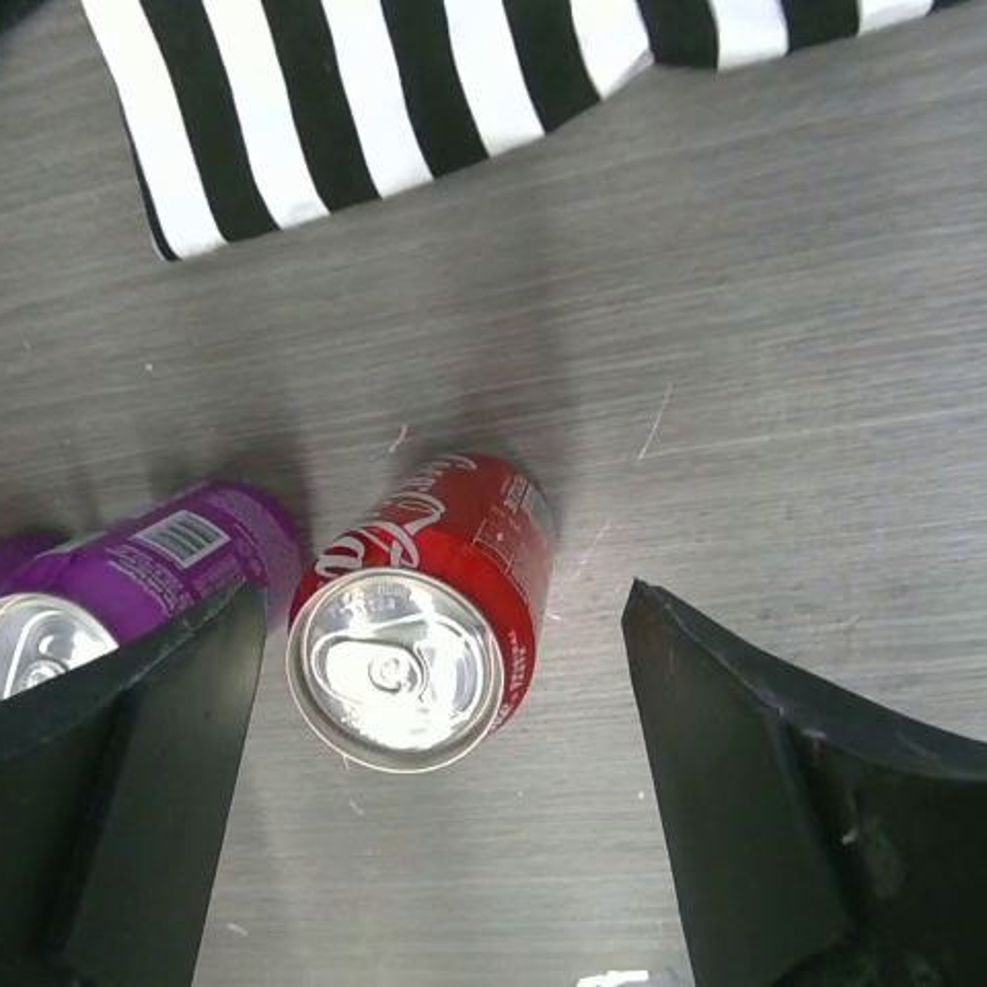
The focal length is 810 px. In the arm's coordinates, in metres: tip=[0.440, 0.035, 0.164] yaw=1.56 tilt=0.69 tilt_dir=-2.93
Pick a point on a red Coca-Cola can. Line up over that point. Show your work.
Red Coca-Cola can: pixel (416, 611)
Where the gripper would land: (493, 517)
Gap right in the image ≈ -0.014 m
Gap up in the image ≈ -0.016 m
Image right, in the arm's axes = (cos(yaw), sin(yaw)) = (cos(1.56), sin(1.56)) = (0.011, 1.000)
Image up, in the arm's axes = (-sin(yaw), cos(yaw)) = (-1.000, 0.011)
Move = gap right × image right + gap up × image up = -0.014 × (0.011, 1.000) + (-0.016) × (-1.000, 0.011) = (0.016, -0.014) m
Goal = tip + move = (0.440, 0.035) + (0.016, -0.014) = (0.456, 0.021) m
Distance to move = √(0.016² + (-0.014)²) = 0.021 m
Already lined up (within 0.02 m)? 0.021 ≥ 0.02, so no
